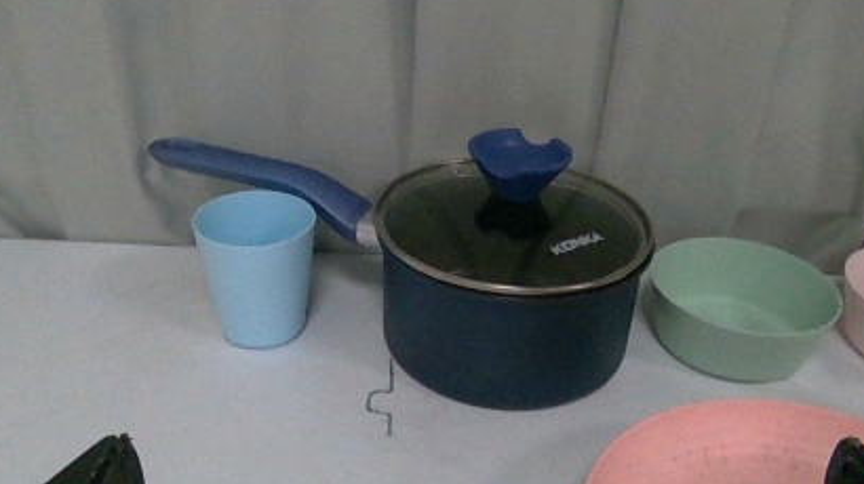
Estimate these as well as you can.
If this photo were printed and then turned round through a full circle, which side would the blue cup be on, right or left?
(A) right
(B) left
(B)
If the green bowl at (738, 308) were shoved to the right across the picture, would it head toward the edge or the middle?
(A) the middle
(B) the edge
(B)
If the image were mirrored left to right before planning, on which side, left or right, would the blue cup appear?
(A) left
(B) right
(B)
